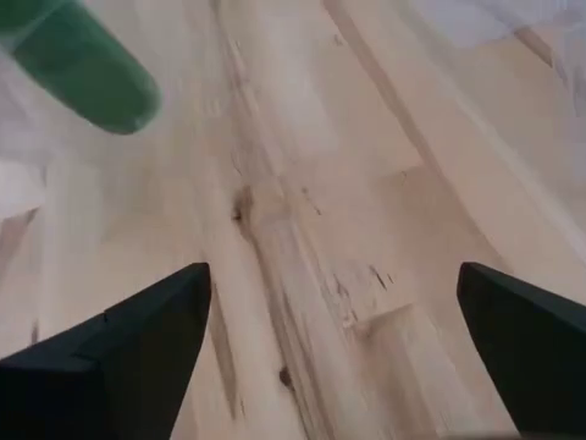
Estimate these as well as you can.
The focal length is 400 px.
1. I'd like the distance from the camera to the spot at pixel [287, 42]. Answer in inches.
14 in
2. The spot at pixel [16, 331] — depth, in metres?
0.24 m
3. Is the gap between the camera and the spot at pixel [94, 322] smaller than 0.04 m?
no
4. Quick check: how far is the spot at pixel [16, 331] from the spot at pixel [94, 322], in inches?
9 in
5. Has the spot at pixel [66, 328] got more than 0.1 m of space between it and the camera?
yes
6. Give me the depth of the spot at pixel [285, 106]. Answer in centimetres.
30 cm
